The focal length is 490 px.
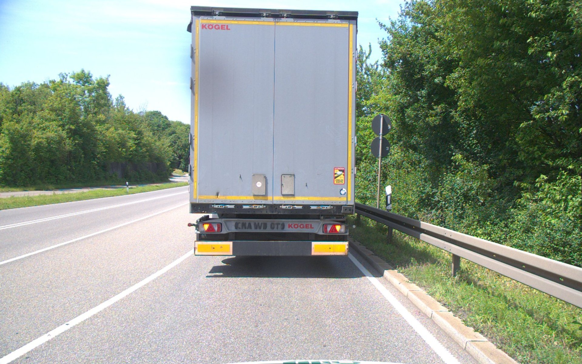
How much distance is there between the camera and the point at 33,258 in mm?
8971

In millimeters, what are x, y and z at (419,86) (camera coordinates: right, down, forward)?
(3708, -2634, 14638)

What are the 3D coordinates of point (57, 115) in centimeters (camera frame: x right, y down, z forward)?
(-2574, -658, 5290)

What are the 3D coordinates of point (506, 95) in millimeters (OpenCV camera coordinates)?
(5184, -1968, 12054)

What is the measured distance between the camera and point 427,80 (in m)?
14.5

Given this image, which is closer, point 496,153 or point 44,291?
point 44,291

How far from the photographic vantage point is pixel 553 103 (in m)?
9.09

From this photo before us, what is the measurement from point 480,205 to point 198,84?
9.06 meters

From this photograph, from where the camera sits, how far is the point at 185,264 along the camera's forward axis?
8.56m

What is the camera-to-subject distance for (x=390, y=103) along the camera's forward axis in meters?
19.6

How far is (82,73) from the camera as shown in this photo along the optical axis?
6385 centimetres

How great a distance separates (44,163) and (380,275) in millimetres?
45976

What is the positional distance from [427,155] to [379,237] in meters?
5.01

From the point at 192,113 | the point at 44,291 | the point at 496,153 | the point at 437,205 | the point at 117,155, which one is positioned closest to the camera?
the point at 44,291

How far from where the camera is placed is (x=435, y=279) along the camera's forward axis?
22.7 feet

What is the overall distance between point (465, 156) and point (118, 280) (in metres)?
10.3

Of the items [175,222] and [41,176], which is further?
[41,176]

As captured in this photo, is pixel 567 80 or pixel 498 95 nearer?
pixel 567 80

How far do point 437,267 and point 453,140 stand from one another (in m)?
7.66

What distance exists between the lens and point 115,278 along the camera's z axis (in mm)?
7384

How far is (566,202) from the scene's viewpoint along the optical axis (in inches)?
328

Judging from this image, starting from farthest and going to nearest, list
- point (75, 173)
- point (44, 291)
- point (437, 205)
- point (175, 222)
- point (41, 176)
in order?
1. point (75, 173)
2. point (41, 176)
3. point (175, 222)
4. point (437, 205)
5. point (44, 291)

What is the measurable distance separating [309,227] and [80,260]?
4.44 m
